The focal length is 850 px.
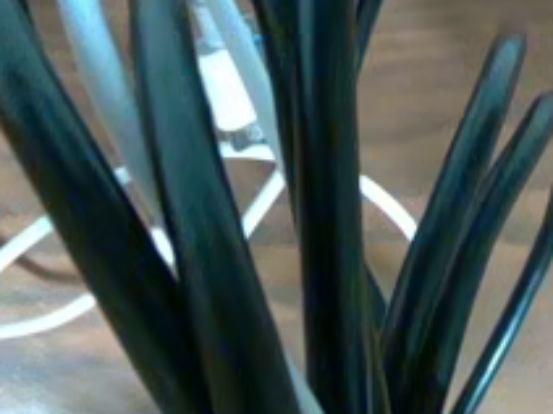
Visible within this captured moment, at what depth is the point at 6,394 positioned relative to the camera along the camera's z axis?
0.248 meters

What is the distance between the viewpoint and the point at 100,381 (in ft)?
0.839

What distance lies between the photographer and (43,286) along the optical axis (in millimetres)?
253

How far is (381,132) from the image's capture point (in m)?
0.294

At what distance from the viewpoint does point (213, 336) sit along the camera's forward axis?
60 mm

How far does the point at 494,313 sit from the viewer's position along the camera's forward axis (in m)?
0.302

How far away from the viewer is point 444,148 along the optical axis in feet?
0.987

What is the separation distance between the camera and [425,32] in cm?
30.3

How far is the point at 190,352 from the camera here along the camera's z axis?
63 mm

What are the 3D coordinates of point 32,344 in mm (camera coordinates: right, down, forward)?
(-67, 38, 251)
